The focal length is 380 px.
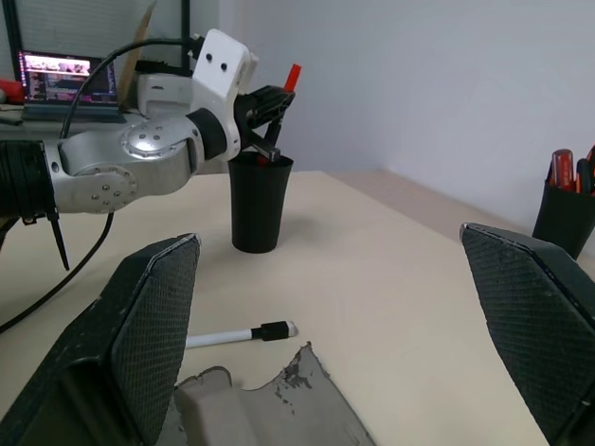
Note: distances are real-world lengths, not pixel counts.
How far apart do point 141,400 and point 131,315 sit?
15mm

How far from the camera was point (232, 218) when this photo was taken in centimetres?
47.8

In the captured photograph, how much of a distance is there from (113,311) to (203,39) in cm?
34.8

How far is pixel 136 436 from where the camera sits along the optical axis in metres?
0.06

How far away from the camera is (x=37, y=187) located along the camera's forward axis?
11.10 inches

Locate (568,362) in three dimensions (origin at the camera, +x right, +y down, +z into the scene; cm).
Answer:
(4.5, 2.3, 6.3)

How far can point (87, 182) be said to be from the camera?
29.6 cm

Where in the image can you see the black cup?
[258, 200]

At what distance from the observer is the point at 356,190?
0.78m

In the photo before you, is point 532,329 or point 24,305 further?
point 24,305

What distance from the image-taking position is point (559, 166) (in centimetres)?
52.7

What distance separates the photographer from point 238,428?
0.24 meters

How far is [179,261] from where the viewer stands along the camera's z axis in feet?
0.28

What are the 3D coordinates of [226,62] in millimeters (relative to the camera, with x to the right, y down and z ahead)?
(-63, -143, 334)

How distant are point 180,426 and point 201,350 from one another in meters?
0.10

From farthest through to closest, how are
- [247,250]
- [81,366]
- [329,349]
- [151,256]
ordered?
[247,250] → [329,349] → [151,256] → [81,366]

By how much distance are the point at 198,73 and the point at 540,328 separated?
1.148ft

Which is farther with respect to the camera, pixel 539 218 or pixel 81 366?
pixel 539 218
